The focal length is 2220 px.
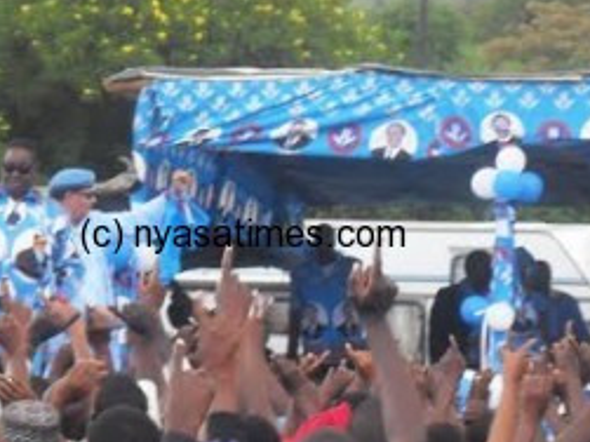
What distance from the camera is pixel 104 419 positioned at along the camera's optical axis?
4.76 m

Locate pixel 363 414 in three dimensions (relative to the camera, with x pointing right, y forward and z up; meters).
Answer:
(0.17, 5.41, -0.47)

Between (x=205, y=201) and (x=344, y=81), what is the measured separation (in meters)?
1.96

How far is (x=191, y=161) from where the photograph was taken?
12644 mm

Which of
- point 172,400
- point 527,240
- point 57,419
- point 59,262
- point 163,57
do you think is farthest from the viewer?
point 163,57

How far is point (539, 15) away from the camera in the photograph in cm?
4673

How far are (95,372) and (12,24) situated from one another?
20.4m

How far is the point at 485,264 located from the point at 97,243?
2.28 metres

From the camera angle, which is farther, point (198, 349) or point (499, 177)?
point (499, 177)

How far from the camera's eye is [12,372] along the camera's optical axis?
628 centimetres

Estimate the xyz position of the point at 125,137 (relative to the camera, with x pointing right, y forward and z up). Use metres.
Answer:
(-2.07, 27.06, 1.02)

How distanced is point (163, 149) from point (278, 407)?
17.8ft

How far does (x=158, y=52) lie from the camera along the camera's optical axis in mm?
26337

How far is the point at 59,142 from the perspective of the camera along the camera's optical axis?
26802mm

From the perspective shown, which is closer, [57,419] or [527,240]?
[57,419]

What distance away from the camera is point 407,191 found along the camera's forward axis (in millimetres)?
14801

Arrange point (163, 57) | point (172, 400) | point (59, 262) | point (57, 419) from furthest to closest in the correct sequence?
1. point (163, 57)
2. point (59, 262)
3. point (57, 419)
4. point (172, 400)

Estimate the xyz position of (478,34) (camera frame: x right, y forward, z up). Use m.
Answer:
(4.24, 51.45, 4.33)

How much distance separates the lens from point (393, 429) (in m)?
4.59

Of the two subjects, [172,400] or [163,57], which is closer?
[172,400]

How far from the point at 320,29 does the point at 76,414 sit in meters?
21.9

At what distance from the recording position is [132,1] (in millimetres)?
26561

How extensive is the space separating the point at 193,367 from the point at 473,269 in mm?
7575
